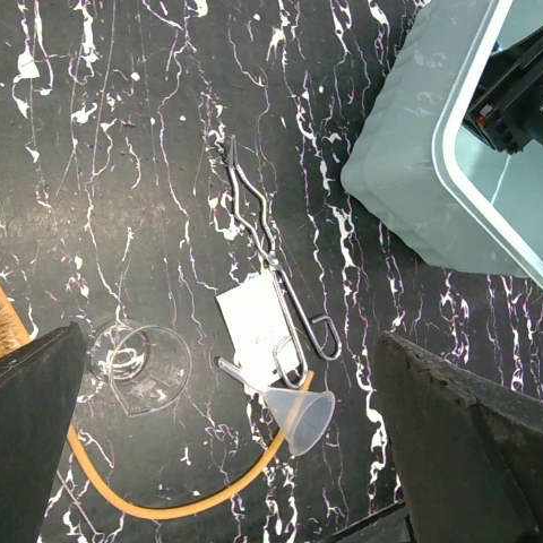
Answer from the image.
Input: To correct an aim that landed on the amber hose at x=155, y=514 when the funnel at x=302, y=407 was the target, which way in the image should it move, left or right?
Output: right
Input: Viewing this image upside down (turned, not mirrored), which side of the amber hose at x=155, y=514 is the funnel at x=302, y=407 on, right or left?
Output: left
